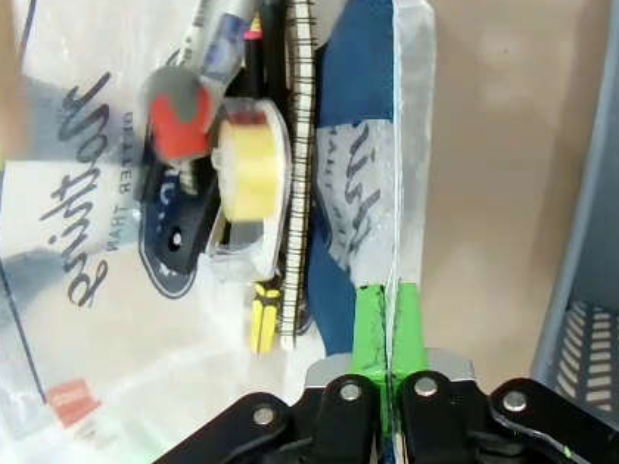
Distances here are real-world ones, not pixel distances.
(1) What is the Euclidean distance between the point at (x=613, y=221) and the point at (x=240, y=420)?
Solution: 0.249 m
(2) How far does the camera sit from the point at (x=456, y=239)?
Solution: 0.328 m
(3) What's the range from the camera to the point at (x=445, y=326)?
Solution: 0.338 m
(4) distance from camera to the point at (x=613, y=221)?
Solution: 0.264 m
(5) I'd like to know the distance between the point at (x=367, y=296) and the point at (x=456, y=239).
Solution: 0.202 m
